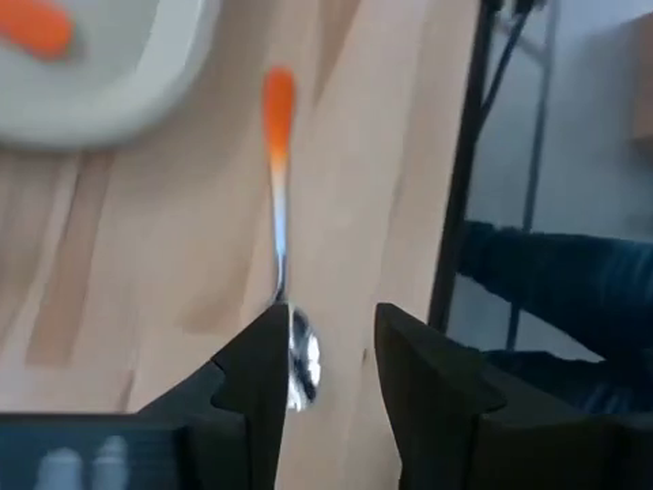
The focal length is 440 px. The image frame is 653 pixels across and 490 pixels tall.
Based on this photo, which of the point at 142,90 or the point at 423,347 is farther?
the point at 142,90

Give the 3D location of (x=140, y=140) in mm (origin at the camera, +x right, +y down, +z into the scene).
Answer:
(-80, -45, 185)

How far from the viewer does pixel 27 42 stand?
157 mm

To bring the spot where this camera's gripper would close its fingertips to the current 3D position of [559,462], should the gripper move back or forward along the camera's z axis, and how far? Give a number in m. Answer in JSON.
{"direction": "back", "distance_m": 0.064}

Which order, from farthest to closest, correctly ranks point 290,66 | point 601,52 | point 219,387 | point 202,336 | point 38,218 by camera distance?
1. point 601,52
2. point 290,66
3. point 202,336
4. point 38,218
5. point 219,387

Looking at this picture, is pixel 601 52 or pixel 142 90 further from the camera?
pixel 601 52

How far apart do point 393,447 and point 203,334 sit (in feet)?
0.493

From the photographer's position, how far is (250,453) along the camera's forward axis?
0.184 ft

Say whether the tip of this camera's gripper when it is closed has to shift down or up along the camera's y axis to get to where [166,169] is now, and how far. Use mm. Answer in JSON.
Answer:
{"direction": "up", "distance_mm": 54}

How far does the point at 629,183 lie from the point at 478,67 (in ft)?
7.064

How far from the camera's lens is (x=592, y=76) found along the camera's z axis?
1.869m

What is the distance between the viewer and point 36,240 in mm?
161

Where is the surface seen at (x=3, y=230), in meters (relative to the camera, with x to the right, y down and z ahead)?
(-0.120, -0.005, 0.155)

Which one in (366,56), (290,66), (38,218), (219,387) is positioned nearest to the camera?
(219,387)

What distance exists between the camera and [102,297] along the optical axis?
17.6 centimetres

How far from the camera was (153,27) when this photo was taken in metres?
0.185

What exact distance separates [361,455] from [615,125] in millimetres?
2217

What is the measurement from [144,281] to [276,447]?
0.403ft

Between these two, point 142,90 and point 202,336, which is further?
point 202,336

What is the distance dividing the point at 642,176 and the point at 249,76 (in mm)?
2476

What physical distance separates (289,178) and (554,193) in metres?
1.703

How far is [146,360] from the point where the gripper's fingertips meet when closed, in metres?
0.116

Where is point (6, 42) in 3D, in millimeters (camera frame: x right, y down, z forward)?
(-118, -75, 154)

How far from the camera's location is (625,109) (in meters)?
2.041

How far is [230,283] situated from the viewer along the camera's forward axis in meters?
0.211

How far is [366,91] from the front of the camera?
263 mm

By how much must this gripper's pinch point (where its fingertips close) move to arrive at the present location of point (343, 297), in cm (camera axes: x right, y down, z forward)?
(0.7, 1.0, 14.3)
